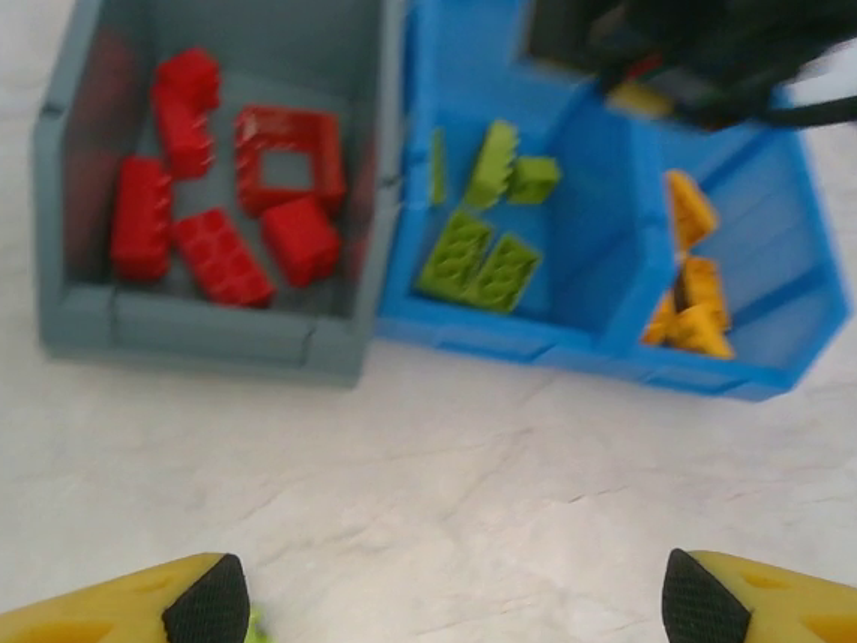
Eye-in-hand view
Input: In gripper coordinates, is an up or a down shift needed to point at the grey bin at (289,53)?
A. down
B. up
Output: B. up
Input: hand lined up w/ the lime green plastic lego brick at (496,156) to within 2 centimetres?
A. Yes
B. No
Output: B. No
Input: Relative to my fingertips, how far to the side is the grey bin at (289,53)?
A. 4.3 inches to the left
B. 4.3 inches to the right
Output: A. 4.3 inches to the left
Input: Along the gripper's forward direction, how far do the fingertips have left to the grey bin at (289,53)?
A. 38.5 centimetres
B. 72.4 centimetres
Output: A. 38.5 centimetres
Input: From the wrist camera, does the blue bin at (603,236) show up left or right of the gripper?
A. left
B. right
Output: B. right
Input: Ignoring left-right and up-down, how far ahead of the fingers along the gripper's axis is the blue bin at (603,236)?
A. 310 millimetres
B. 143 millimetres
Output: A. 310 millimetres
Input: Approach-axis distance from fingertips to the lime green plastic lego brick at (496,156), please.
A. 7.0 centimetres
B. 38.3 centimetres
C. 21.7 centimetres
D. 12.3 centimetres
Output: B. 38.3 centimetres
